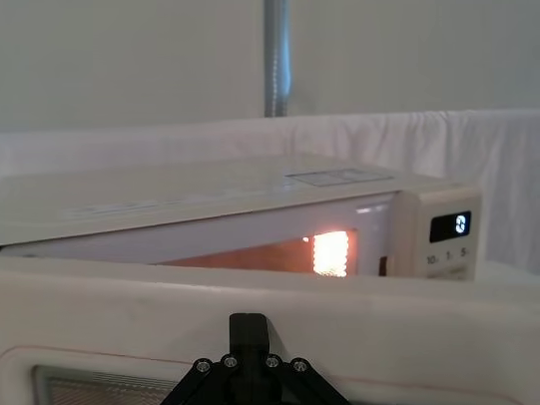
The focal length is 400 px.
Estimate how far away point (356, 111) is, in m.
1.015
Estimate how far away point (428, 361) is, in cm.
17.0
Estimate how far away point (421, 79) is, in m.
1.061
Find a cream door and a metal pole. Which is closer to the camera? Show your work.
Cream door: pixel (101, 313), depth ≈ 18.6 cm
Metal pole: pixel (274, 30), depth ≈ 89.5 cm
Depths: 18.6 < 89.5
Answer: cream door
